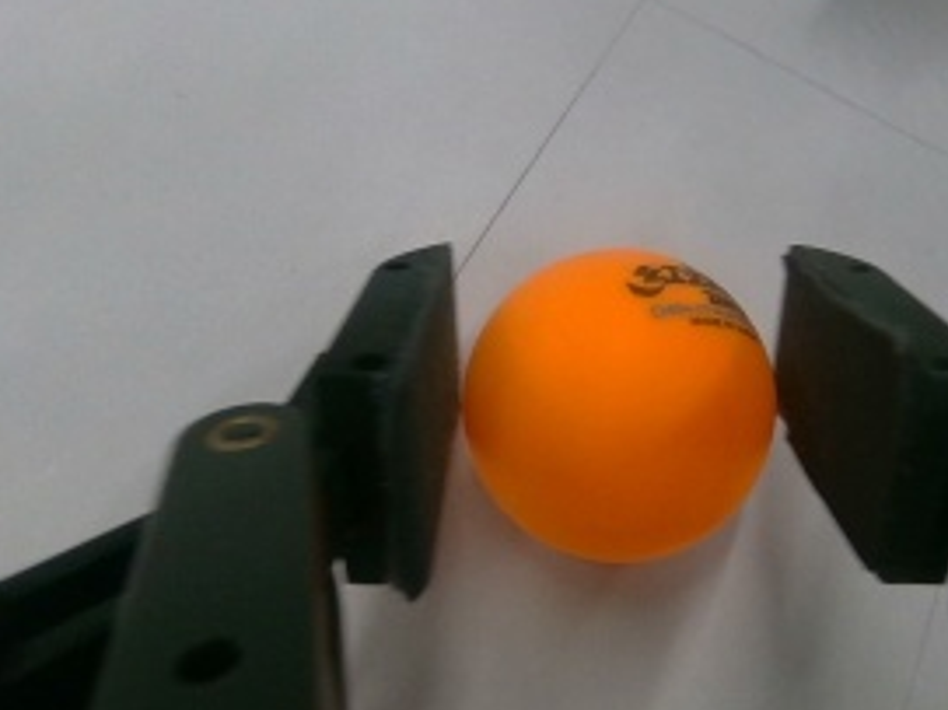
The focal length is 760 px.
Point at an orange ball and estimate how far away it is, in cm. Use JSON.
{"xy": [617, 396], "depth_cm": 8.2}
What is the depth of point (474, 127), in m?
0.14
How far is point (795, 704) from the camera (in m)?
0.11
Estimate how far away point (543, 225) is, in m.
0.13
